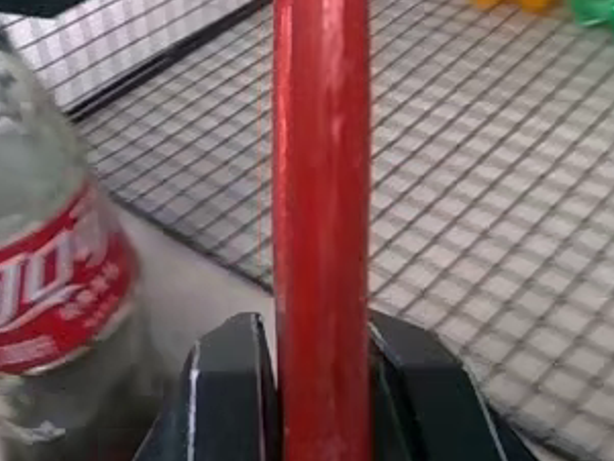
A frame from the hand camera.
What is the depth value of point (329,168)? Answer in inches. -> 2.4 inches.
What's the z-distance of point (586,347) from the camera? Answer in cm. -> 25.7 centimeters.
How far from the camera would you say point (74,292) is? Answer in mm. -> 181 millimeters.
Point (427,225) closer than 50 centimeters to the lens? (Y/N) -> Y.
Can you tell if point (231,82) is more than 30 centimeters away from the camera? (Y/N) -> Y.
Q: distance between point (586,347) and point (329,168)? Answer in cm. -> 21.7 centimeters.
